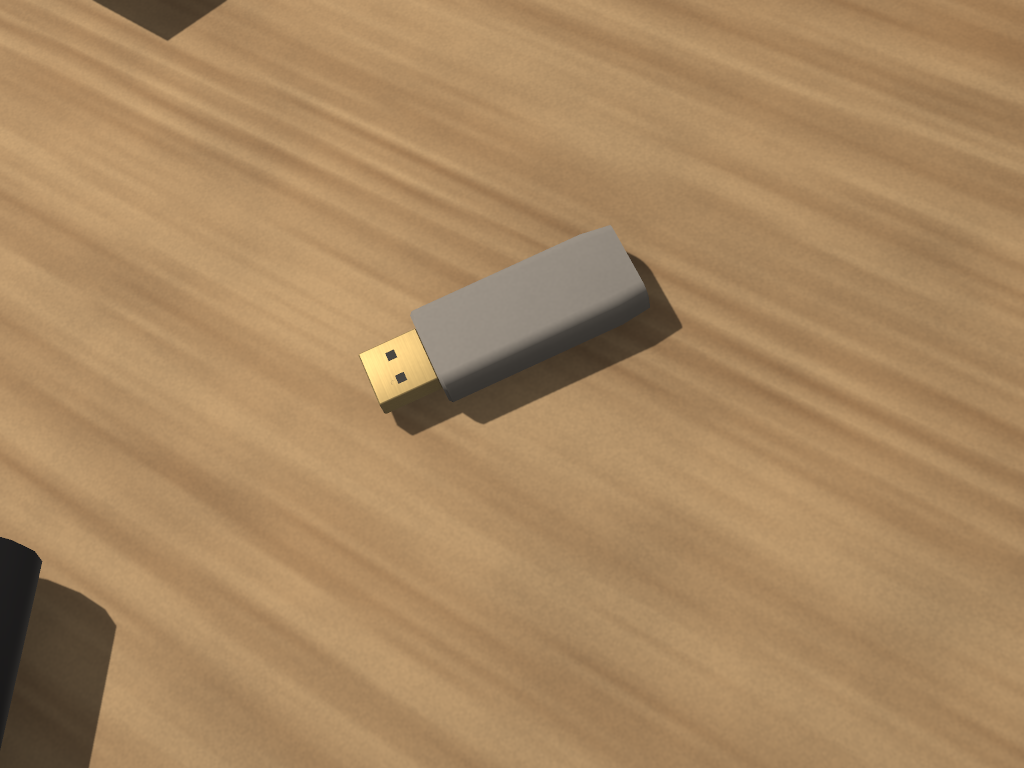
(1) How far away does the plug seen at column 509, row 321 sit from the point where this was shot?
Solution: 26 cm.
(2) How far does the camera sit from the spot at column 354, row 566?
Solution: 25 cm.
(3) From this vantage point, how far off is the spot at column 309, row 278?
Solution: 28 cm.
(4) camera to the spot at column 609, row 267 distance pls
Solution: 26 cm.
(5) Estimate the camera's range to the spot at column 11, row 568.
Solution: 24 cm.
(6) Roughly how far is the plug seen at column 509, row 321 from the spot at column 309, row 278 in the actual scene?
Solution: 5 cm.
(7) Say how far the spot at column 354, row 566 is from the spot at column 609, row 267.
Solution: 7 cm.
